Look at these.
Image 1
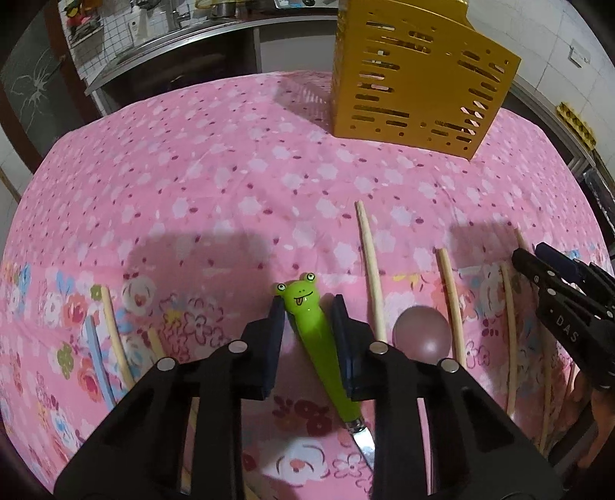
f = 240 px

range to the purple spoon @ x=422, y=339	11.5 cm.
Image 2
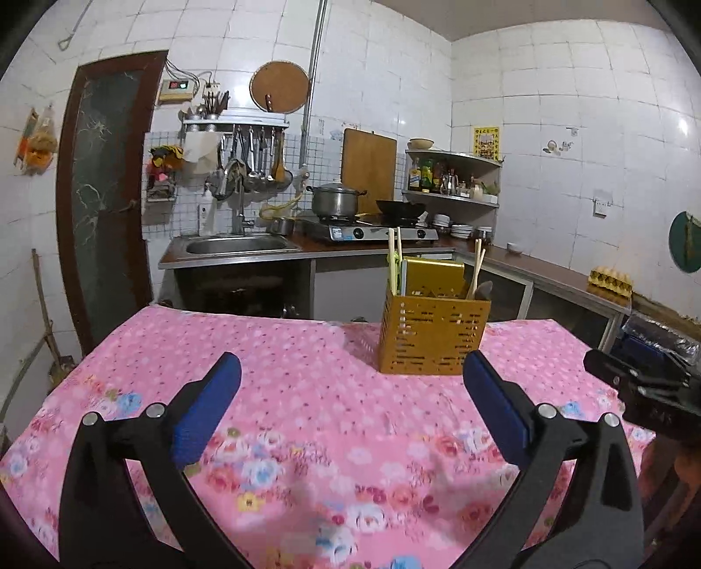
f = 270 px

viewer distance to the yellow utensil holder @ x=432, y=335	37.1 cm.
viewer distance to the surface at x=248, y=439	24.4 cm.
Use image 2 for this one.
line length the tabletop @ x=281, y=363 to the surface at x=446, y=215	189.4 cm.
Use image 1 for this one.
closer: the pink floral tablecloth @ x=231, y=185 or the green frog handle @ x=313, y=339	The green frog handle.
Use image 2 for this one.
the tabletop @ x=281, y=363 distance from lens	38.9 cm.
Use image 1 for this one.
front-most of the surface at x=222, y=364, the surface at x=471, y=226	The surface at x=222, y=364.
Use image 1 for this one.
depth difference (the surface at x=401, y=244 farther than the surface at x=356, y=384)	7.9 cm.
